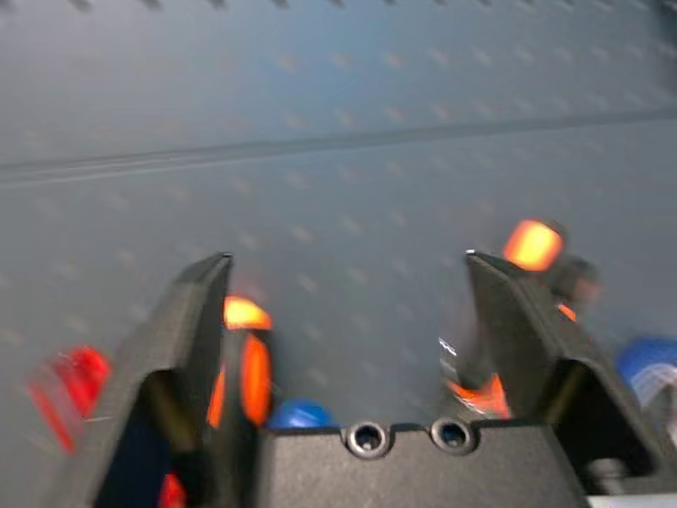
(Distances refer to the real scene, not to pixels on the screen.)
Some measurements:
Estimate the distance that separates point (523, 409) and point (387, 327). Roughly 4.4 inches
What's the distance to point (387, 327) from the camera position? Roughly 8.0 inches
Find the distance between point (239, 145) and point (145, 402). Roughly 5.0 inches
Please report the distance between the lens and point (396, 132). Roughly 7.4 inches
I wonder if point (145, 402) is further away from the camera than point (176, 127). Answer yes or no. No
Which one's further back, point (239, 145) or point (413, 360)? Point (413, 360)
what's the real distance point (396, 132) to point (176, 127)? Roughly 3.7 inches
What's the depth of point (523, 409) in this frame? Roughly 3.7 inches
